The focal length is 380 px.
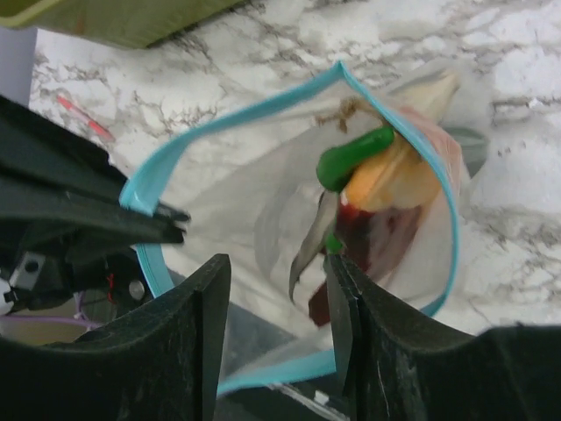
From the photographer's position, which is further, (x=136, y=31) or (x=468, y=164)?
(x=136, y=31)

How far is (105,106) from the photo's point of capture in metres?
0.57

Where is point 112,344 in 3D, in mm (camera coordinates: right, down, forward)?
(-28, 22, 64)

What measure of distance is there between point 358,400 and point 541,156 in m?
0.32

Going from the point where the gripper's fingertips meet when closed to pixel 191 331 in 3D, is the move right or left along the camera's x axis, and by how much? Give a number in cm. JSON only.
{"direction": "left", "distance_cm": 2.1}

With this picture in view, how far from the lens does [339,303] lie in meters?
0.12

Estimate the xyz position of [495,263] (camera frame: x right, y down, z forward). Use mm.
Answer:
(201, 49, 343)

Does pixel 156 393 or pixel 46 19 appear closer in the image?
pixel 156 393

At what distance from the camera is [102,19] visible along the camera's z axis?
1.334 feet

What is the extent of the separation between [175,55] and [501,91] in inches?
15.34

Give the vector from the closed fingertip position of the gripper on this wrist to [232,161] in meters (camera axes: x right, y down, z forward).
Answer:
(-0.058, -0.079, 0.321)

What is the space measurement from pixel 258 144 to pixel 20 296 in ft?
1.09

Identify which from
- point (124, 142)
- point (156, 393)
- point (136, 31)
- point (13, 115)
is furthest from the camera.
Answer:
point (124, 142)

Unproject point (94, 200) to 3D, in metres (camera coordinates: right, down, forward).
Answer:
(-0.068, -0.004, 0.143)

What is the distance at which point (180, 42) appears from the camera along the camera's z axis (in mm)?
499

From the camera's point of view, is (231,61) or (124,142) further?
(124,142)

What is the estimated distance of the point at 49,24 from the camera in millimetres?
393

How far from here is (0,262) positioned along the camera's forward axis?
0.598 ft

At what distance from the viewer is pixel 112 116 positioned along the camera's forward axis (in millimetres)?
568

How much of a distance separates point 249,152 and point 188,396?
38.6cm

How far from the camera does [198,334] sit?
0.321 ft

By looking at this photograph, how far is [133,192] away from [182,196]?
0.38 meters

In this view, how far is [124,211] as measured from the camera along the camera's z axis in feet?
0.47

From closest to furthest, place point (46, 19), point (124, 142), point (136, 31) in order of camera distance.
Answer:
point (46, 19), point (136, 31), point (124, 142)

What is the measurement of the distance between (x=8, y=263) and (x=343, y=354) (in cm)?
16.5

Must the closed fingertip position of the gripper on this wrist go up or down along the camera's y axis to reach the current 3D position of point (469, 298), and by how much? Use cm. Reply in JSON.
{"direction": "down", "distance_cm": 6.5}

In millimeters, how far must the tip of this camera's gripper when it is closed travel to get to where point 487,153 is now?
279
